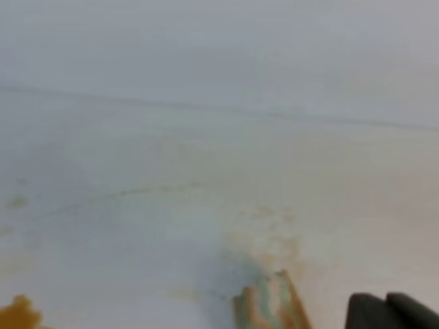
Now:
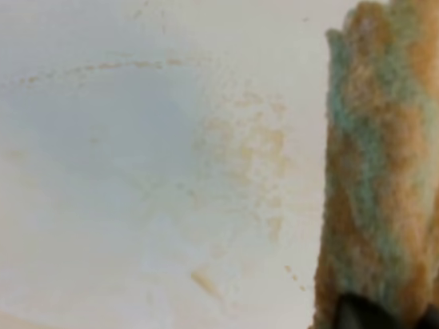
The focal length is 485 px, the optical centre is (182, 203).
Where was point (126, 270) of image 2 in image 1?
out of view
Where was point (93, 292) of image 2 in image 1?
out of view
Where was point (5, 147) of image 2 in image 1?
[60, 261]
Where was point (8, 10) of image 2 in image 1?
[59, 144]
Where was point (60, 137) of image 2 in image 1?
[107, 249]
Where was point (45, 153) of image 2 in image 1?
[96, 264]
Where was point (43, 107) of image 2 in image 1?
[92, 224]
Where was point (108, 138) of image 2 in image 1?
[149, 248]
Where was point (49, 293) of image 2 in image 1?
out of view
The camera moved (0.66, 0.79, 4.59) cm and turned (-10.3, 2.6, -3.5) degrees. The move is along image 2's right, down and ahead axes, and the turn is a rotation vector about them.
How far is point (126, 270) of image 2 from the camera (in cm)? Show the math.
Match in image 1: out of view, so can't triangulate
Depth by eye ≈ 27.8 cm
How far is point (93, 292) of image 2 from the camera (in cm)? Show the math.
Match in image 1: out of view, so can't triangulate
Depth by eye ≈ 27.5 cm
